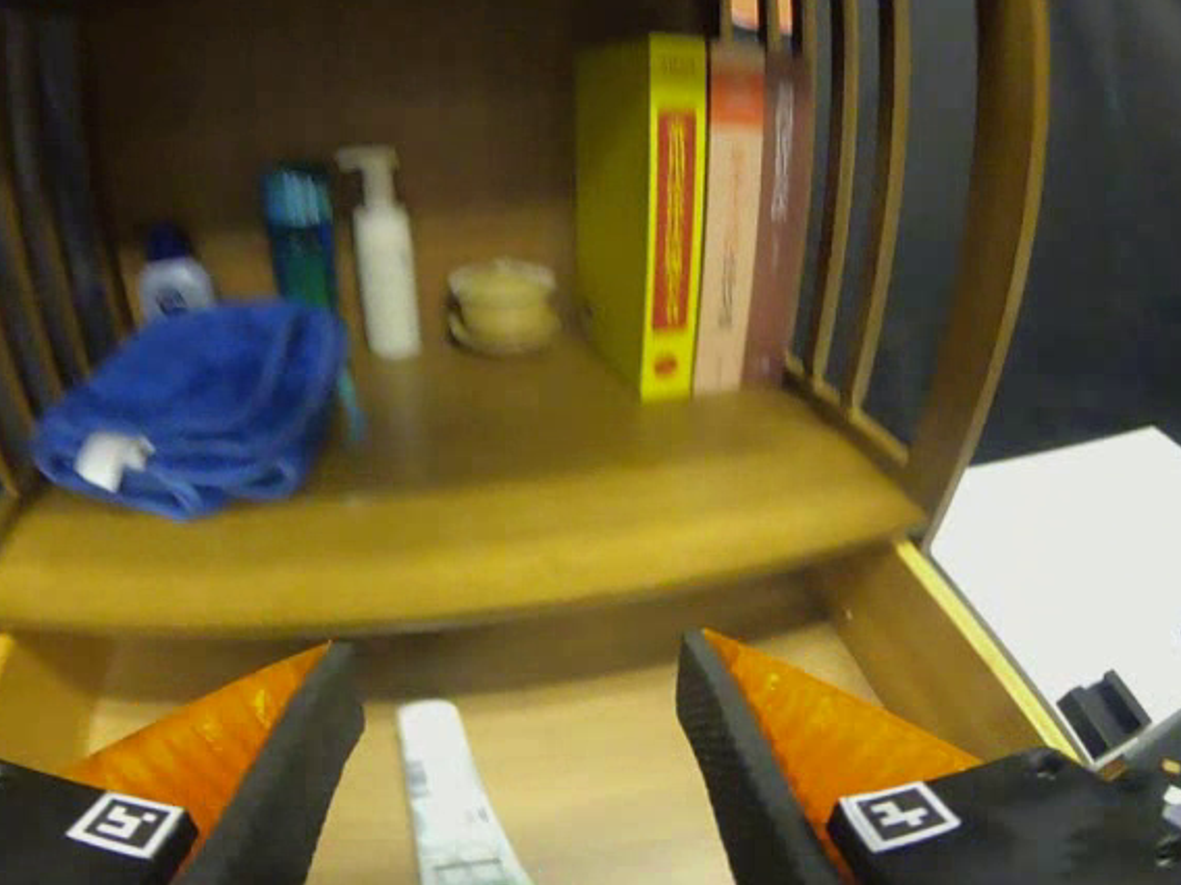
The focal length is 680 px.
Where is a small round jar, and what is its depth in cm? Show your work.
Location: (506, 308)
Edges: (446, 313), (560, 301)
Span in the image = sqrt((560 - 446)**2 + (313 - 301)**2) = 115 px
Actual span ~ 10.0 cm
Distance = focal length * actual span / span in the image = 680 * 10.0 / 115 = 59.1 cm
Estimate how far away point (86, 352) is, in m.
0.49
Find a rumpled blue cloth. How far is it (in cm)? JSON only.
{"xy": [194, 410], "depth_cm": 37.0}
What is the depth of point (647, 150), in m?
0.42
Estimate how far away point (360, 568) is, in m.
0.33
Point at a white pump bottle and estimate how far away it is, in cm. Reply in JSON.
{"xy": [381, 252], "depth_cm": 55.9}
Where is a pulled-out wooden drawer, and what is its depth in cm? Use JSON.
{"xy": [610, 796], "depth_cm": 31.9}
